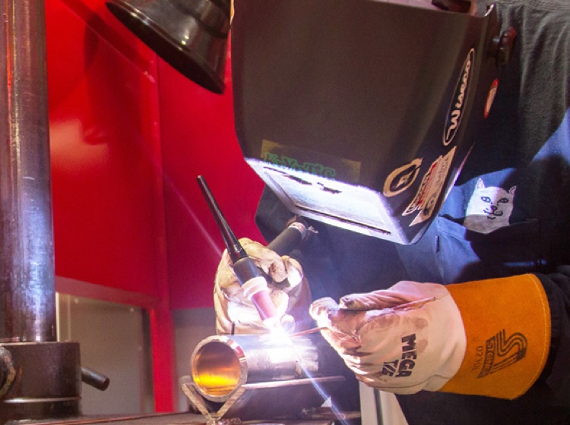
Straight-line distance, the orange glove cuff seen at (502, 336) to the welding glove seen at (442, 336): 8.0 cm.
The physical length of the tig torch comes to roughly 21.2 cm.
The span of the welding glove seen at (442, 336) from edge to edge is 12.9 cm.
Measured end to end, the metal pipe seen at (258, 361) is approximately 16.7 cm.
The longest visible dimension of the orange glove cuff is 14.9 cm.
